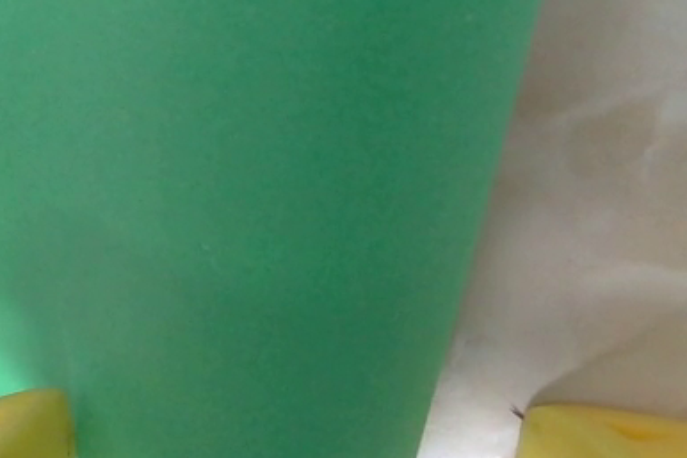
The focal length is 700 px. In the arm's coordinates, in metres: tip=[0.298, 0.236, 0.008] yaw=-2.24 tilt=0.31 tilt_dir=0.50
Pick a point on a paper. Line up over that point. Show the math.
Paper: pixel (216, 79)
Spot straight below the gripper: (308, 421)
Error right in the picture ≈ -0.010 m
Error up in the picture ≈ 0.047 m
Picture right, in the arm's axes = (cos(yaw), sin(yaw)) = (cos(-2.24), sin(-2.24)) = (-0.620, -0.784)
Picture up, in the arm's axes = (-sin(yaw), cos(yaw)) = (0.784, -0.620)
Move = error right · picture right + error up · picture up = -0.010 · (-0.620, -0.784) + 0.047 · (0.784, -0.620) = (0.043, -0.021) m
Goal = tip + move = (0.298, 0.236) + (0.043, -0.021) = (0.341, 0.215) m
Distance to move = √(0.043² + (-0.021)²) = 0.048 m
Lined up before the move (within 0.02 m)? 0.048 ≥ 0.02, so no
